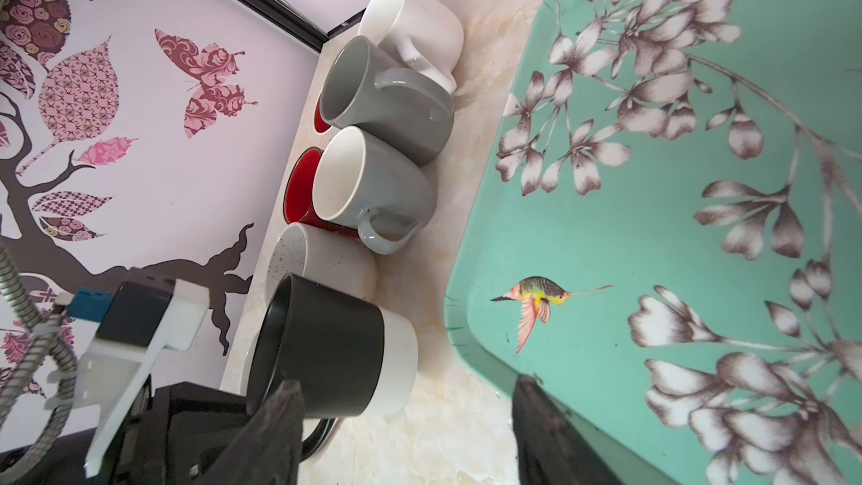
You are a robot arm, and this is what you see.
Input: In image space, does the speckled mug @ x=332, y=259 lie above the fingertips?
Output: Yes
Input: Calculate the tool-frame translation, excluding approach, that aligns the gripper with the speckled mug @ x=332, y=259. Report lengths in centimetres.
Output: Left 7.5 cm, down 10.7 cm
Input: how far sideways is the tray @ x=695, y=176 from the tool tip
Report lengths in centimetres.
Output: Right 16.3 cm
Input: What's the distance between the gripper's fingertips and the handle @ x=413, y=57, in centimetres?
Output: About 28.5 cm
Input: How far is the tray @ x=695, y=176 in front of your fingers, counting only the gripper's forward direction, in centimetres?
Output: About 11.9 cm
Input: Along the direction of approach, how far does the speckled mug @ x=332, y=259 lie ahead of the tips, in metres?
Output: About 0.214 m
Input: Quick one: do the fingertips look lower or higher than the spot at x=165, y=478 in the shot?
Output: Higher
